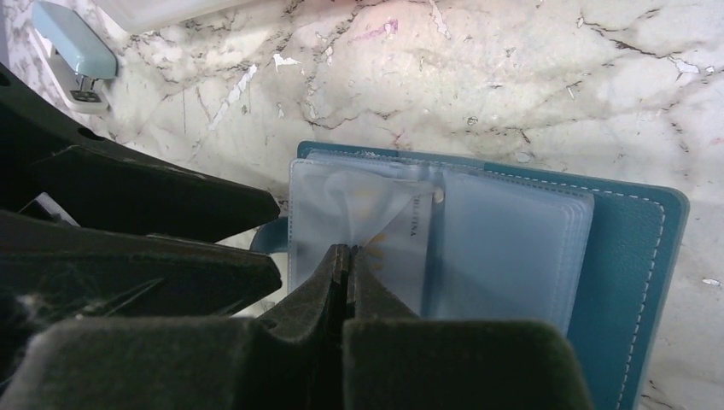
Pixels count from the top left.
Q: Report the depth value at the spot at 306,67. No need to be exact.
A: 7 inches
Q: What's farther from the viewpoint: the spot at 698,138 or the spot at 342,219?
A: the spot at 342,219
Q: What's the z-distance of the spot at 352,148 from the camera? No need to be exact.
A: 7 inches
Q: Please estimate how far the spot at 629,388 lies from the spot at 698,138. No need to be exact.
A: 3 inches
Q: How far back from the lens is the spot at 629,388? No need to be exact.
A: 5 inches
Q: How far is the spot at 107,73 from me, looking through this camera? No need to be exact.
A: 12 inches
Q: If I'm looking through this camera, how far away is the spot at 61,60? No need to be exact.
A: 12 inches
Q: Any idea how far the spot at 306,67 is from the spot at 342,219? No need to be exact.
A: 3 inches
